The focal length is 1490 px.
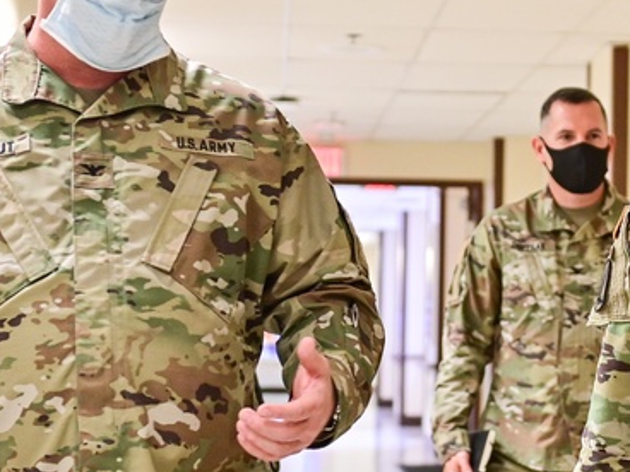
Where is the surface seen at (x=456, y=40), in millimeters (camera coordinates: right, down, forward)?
(712, -983, 7531)

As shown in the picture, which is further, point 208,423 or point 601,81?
point 601,81

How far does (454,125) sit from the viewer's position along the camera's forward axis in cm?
1092

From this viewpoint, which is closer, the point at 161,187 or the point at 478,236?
the point at 161,187

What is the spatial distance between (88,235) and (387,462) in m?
11.1

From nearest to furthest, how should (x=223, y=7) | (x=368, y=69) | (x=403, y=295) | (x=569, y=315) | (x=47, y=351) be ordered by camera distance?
1. (x=47, y=351)
2. (x=569, y=315)
3. (x=223, y=7)
4. (x=368, y=69)
5. (x=403, y=295)

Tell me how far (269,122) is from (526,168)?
9.65 meters

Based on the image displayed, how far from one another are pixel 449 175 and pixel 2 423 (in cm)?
1028

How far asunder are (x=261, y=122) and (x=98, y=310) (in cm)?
35

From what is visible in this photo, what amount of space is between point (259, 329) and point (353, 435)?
46.1 feet

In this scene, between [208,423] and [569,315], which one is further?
[569,315]

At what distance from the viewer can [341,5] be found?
22.3ft

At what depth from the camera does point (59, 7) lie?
1.99m

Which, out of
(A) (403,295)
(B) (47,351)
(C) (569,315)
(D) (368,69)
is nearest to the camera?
(B) (47,351)

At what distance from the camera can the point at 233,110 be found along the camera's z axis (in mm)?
2043

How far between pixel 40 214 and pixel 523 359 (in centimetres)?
194

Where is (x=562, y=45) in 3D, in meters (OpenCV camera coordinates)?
(1.26, -0.97, 7.58)

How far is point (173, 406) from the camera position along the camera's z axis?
1.90 meters

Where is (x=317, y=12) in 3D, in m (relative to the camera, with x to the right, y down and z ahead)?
(0.02, -1.02, 6.97)

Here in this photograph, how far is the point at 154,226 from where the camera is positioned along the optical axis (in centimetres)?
194

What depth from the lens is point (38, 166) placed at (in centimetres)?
196

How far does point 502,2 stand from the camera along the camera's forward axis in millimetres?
6600

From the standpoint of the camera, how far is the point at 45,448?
1883 mm
